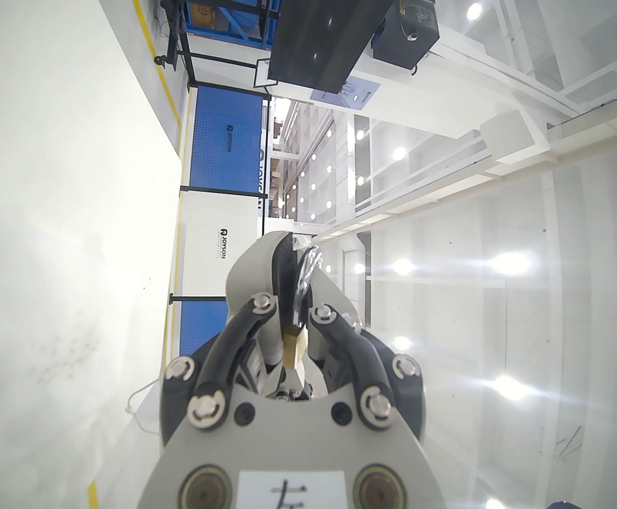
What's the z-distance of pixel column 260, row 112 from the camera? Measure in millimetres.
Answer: 3160 millimetres
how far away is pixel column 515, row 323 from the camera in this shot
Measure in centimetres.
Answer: 465.5 centimetres
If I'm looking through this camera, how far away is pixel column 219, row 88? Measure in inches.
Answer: 120.2 inches
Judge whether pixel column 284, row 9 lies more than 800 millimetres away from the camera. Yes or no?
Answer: yes
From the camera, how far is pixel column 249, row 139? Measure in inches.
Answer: 123.1 inches
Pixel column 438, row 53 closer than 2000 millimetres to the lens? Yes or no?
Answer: no
